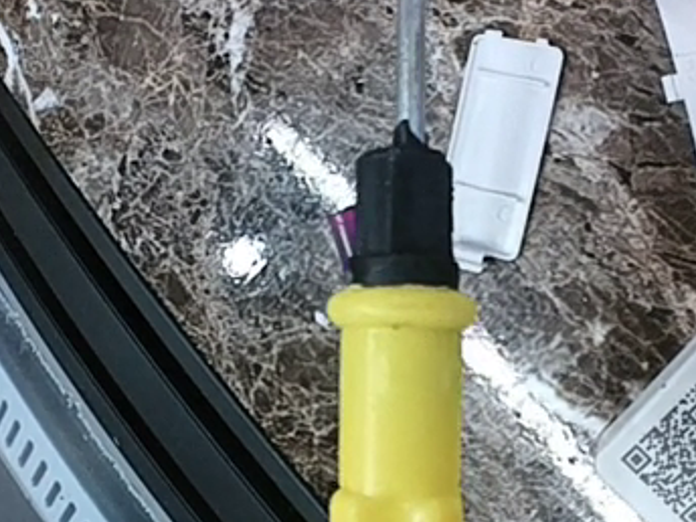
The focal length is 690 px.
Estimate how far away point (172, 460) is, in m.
0.235
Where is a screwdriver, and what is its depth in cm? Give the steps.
Location: (401, 318)
Endpoints: (340, 354), (460, 354)
Span in pixels = 460 - 340 = 120 px
Actual span ~ 1.5 cm
Depth = focal length * actual span / span in pixels = 690 * 1.5 / 120 = 8.6 cm
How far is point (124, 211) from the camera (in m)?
0.222
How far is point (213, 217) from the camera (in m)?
0.208
